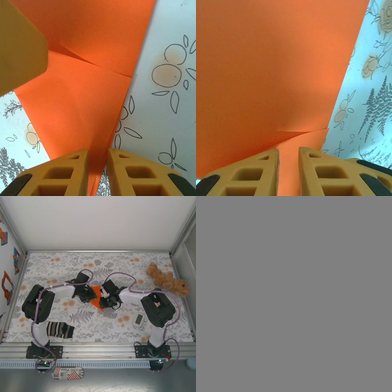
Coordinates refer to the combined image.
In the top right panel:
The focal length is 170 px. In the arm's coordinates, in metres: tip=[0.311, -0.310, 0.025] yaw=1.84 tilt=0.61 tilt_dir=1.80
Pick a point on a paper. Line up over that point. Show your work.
Paper: pixel (257, 66)
Spot straight below the gripper: (277, 144)
Offset right in the picture: about -0.008 m
Offset up in the picture: about 0.050 m
Picture right, in the arm's axes = (cos(yaw), sin(yaw)) = (cos(1.84), sin(1.84)) = (-0.266, 0.964)
Picture up, in the arm's axes = (-sin(yaw), cos(yaw)) = (-0.964, -0.266)
Move = offset right * picture right + offset up * picture up = -0.008 * (-0.266, 0.964) + 0.050 * (-0.964, -0.266) = (-0.046, -0.021) m
Goal = tip + move = (0.311, -0.310) + (-0.046, -0.021) = (0.265, -0.331) m
Length of the move = sqrt((-0.046)^2 + (-0.021)^2) = 0.051 m
Lined up before the move (within 0.02 m)? 0.051 >= 0.02, so no
